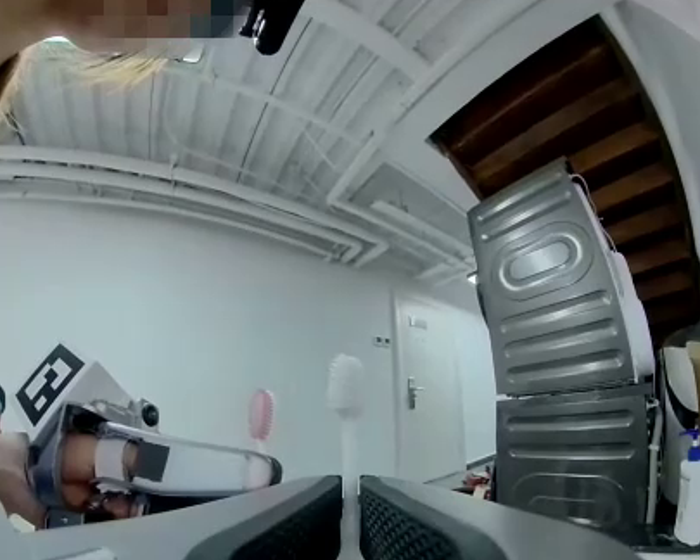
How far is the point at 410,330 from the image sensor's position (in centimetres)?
272.5

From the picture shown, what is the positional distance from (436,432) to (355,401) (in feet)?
9.52

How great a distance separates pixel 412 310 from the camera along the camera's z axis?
112.25 inches

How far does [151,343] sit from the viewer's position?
147.0 cm

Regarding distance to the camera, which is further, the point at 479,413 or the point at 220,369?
the point at 479,413

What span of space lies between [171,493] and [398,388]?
2.52m

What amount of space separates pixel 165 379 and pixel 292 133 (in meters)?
1.86

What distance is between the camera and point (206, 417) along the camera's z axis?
1451mm

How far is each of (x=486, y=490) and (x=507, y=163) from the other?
6.125 feet

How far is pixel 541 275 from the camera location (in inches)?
32.06

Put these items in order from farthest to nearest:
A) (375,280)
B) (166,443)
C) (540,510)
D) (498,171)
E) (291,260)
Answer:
(375,280), (291,260), (498,171), (540,510), (166,443)

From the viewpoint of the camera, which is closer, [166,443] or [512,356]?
[166,443]

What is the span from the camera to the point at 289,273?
88.07 inches

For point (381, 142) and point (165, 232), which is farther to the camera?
point (165, 232)

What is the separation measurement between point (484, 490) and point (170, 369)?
1.99 meters

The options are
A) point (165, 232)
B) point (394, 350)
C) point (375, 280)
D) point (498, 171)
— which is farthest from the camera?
point (375, 280)

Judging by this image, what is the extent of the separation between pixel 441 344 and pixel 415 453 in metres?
1.29

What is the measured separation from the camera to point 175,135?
1623mm

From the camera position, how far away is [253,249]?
215.2cm

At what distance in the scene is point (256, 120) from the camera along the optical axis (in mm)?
1647

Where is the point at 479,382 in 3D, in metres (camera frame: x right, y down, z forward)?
(1.736, 1.297, 3.040)

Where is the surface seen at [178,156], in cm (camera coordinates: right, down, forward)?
(-125.0, -97.8, 176.0)

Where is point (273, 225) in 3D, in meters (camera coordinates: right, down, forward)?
(-0.635, -0.472, 2.211)
